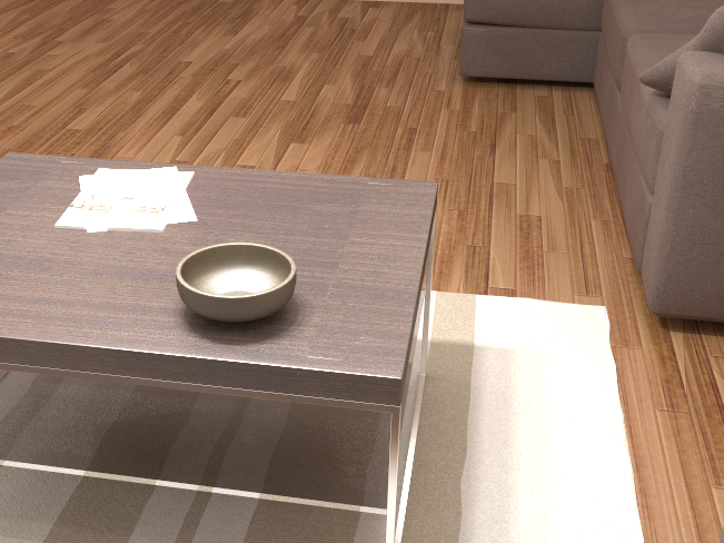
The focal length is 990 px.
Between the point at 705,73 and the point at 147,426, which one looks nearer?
the point at 147,426

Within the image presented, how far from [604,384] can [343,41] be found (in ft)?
11.6

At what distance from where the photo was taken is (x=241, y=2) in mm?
6554

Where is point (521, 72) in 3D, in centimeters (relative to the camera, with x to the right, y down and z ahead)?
(77, -97, 488)

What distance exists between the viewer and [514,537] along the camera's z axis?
82.6 inches

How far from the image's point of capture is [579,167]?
4003 millimetres

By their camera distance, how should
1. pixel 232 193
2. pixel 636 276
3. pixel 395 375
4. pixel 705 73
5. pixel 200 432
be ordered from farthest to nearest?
pixel 636 276, pixel 705 73, pixel 232 193, pixel 200 432, pixel 395 375

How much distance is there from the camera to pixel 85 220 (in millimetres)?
2125

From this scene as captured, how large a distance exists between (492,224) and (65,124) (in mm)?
2047

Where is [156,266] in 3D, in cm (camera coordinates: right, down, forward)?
(-41, -1, 196)

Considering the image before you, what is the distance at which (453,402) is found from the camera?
8.28 ft

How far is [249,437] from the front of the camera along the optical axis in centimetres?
194

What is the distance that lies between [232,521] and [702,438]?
3.78 feet

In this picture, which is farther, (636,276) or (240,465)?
(636,276)

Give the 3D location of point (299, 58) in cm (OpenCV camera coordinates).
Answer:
(-34, -116, 536)

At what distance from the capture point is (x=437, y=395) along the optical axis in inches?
100

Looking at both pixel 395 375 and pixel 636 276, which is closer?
pixel 395 375

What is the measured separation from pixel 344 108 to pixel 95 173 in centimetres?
236

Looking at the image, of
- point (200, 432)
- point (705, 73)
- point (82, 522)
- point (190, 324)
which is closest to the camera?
point (190, 324)

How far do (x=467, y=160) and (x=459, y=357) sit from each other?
1.51 metres

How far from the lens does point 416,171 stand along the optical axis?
155 inches

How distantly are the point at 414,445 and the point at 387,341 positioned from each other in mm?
693

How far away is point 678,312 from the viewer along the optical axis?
2.82m
